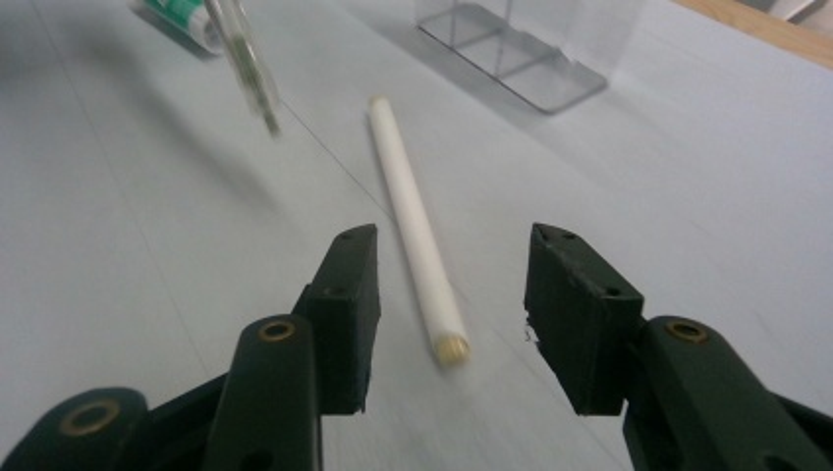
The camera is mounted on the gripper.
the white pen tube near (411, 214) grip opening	1.3 cm
